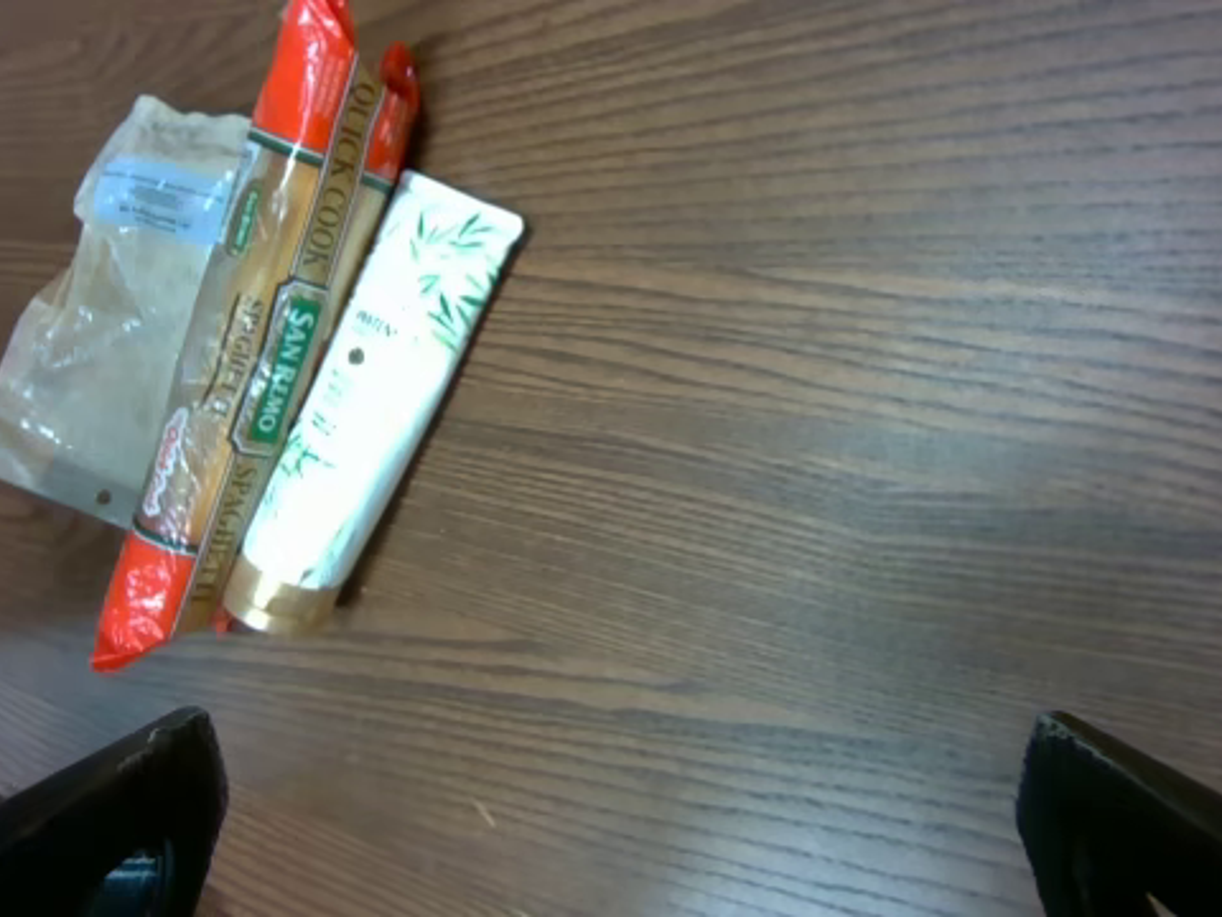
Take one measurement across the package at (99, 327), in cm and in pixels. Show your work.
True span ≈ 21.2 cm
Edges: (38, 493), (178, 115)
Apparent span = √((178 - 38)² + (493 - 115)²) = 403 px
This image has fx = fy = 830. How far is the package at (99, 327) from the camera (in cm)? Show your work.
Depth = focal length · true span / apparent span = 830 · 21.2 / 403 = 43.7 cm
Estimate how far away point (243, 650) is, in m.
0.437
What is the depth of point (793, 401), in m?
0.311
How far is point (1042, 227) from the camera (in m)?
0.274
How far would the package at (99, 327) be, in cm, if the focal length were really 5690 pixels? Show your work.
Depth = focal length · true span / apparent span = 5690 · 21.2 / 403 = 299.3 cm
